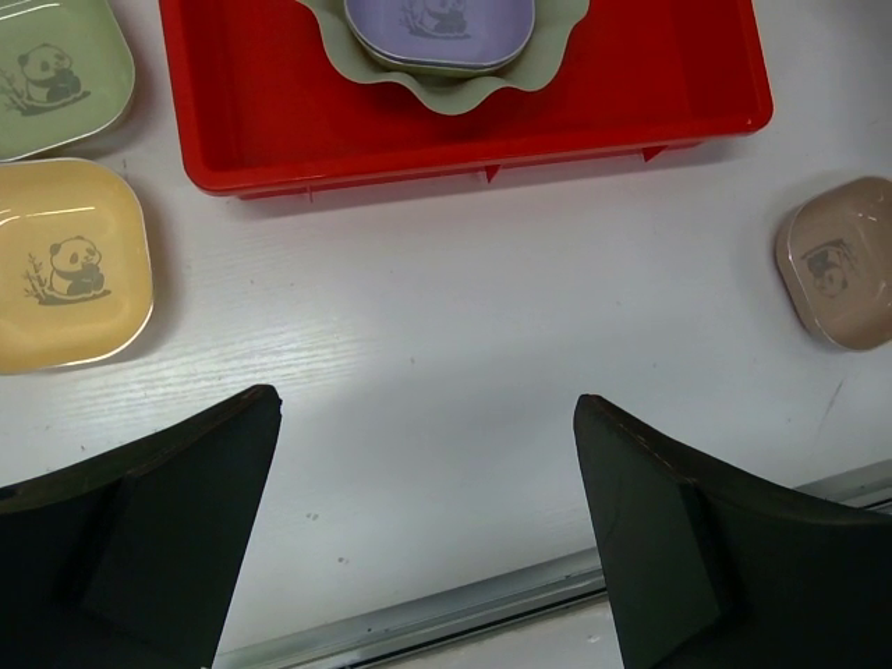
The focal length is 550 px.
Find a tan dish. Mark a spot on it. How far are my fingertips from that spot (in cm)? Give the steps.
Where the fingertips would meet: at (423, 400), depth ≈ 14.9 cm
Tan dish: at (75, 271), depth ≈ 39.7 cm
Forward = object depth - fingertip depth = 39.7 - 14.9 = 24.8 cm
Right of the fingertips ≈ -26.5 cm
Down from the fingertips ≈ -6.7 cm
Distance = √(forward² + right² + down²) = √(24.8² + (-26.5)² + (-6.7)²) = 36.9 cm
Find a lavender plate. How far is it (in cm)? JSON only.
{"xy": [453, 38], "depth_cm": 44.1}
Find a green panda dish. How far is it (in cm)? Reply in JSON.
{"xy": [66, 59], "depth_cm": 40.8}
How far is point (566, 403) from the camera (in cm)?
45.9
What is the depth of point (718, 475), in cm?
8.7
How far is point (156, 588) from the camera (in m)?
0.09
